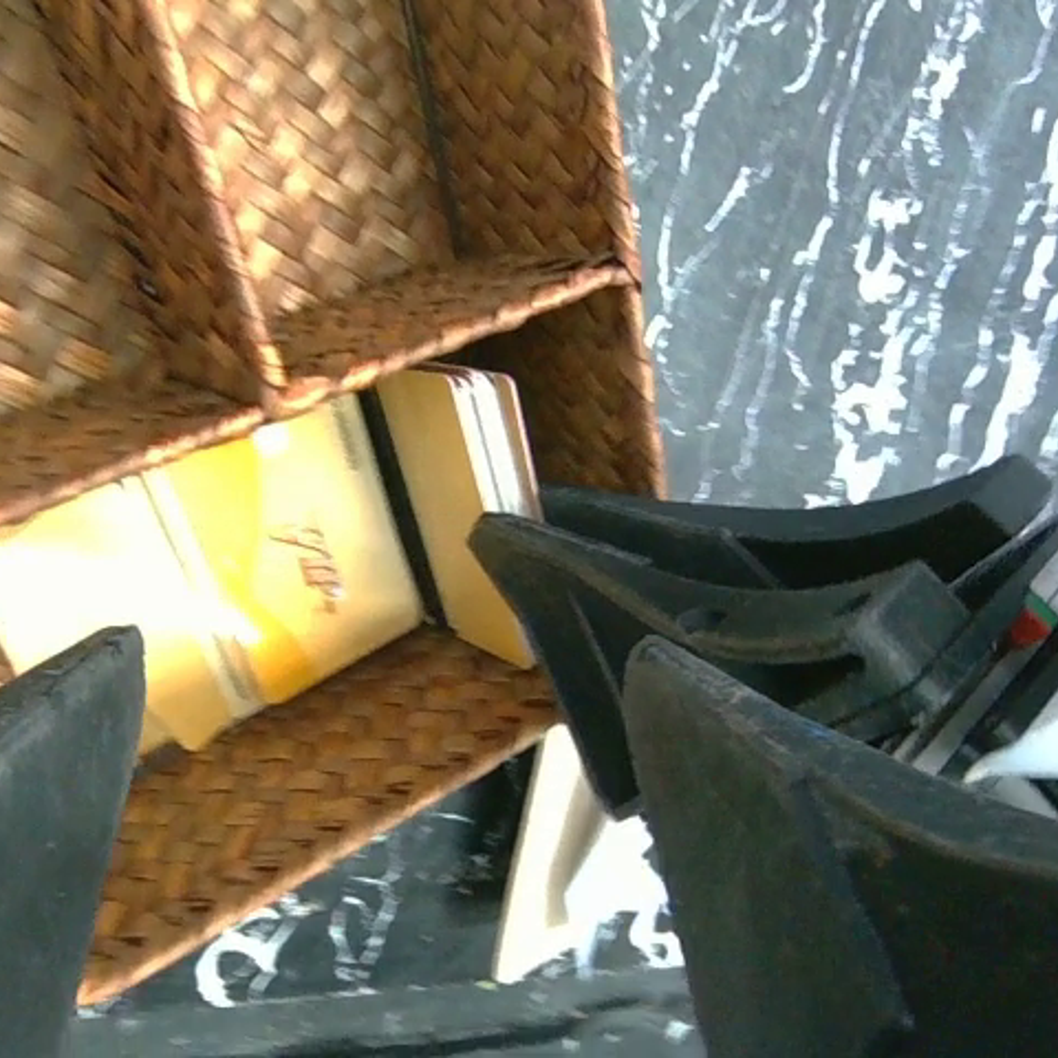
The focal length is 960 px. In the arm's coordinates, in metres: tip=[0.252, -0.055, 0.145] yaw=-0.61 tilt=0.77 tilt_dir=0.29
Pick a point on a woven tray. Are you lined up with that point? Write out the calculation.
Woven tray: pixel (1, 241)
Spot straight below the gripper: (143, 483)
Error right in the picture ≈ -0.027 m
Error up in the picture ≈ 0.061 m
Picture right, in the arm's axes = (cos(yaw), sin(yaw)) = (cos(-0.61), sin(-0.61)) = (0.820, -0.573)
Picture up, in the arm's axes = (-sin(yaw), cos(yaw)) = (0.573, 0.820)
Move = error right × picture right + error up × picture up = -0.027 × (0.820, -0.573) + 0.061 × (0.573, 0.820) = (0.013, 0.065) m
Target = tip + move = (0.252, -0.055) + (0.013, 0.065) = (0.265, 0.010) m
Length of the move = √(0.013² + 0.065²) = 0.066 m
Lined up (within 0.02 m)? 0.066 ≥ 0.02, so no
